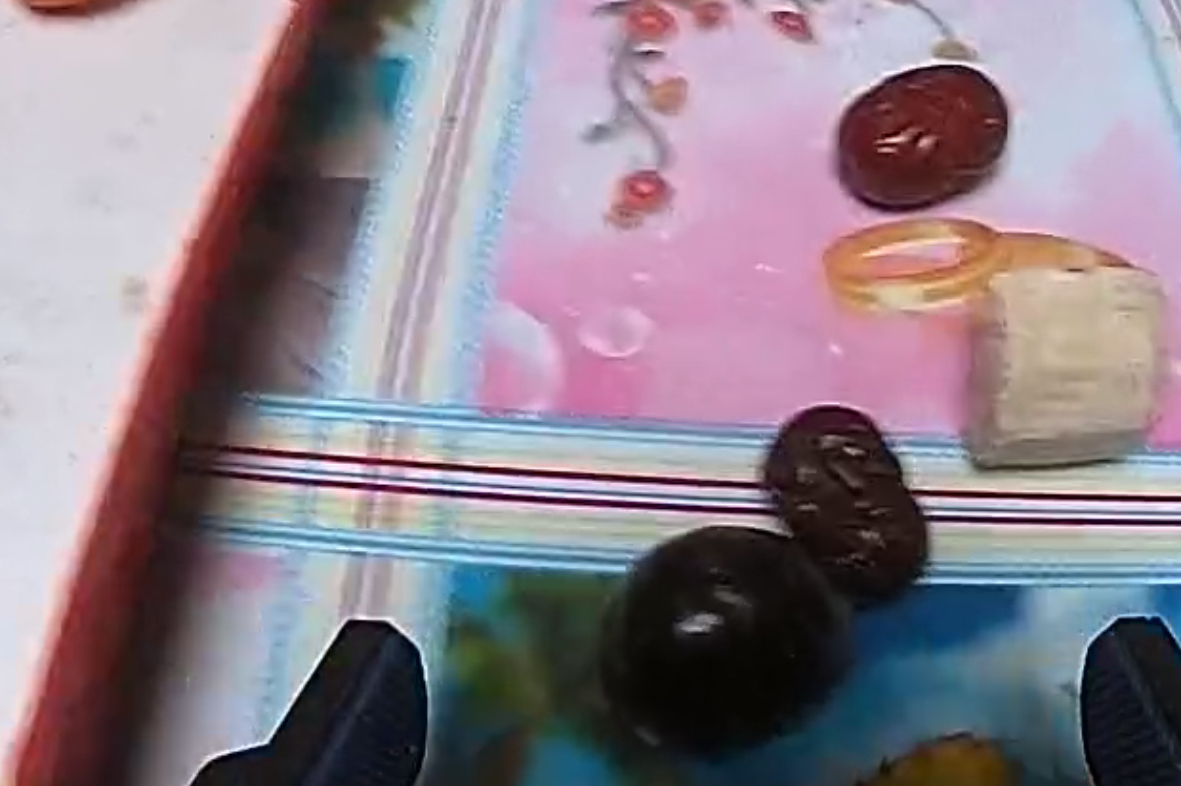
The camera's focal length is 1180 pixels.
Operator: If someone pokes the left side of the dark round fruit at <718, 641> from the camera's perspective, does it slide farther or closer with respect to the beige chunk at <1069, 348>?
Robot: closer
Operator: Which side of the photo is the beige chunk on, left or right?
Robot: right
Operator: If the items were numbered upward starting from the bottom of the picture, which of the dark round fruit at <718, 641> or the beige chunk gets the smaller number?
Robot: the dark round fruit
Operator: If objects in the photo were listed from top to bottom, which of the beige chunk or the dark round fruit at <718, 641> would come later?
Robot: the dark round fruit
